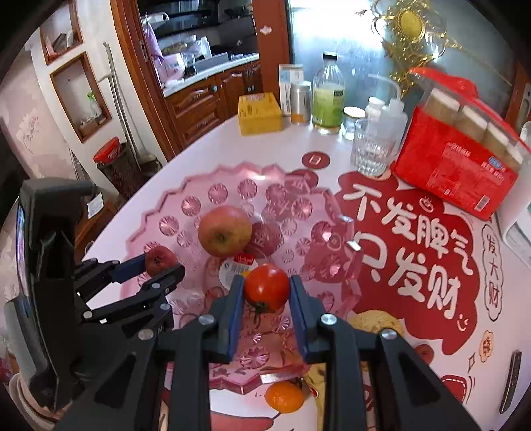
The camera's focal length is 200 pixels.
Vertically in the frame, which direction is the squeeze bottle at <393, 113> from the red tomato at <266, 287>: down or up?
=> Up.
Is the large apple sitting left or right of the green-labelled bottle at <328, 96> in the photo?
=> Left.
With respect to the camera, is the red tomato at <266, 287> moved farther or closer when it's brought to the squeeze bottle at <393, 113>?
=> Farther.
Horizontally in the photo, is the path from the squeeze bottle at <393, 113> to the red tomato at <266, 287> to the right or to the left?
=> Left.
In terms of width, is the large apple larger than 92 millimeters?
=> No.
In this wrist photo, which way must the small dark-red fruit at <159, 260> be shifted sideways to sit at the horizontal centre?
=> Right.
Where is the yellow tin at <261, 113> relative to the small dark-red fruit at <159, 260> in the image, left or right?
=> Right.
